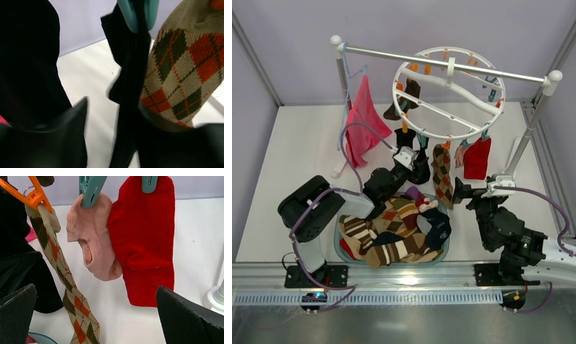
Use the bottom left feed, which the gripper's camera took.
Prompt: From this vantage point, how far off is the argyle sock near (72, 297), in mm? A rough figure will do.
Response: 312 mm.

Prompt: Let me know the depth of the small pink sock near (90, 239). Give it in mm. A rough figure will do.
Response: 230 mm.

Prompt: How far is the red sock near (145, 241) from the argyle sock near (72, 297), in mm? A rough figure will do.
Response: 143 mm.

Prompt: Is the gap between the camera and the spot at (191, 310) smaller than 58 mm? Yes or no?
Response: No.

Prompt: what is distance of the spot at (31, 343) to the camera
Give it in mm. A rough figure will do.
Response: 286 mm.

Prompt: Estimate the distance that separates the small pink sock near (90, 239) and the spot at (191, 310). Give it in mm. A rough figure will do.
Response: 154 mm.

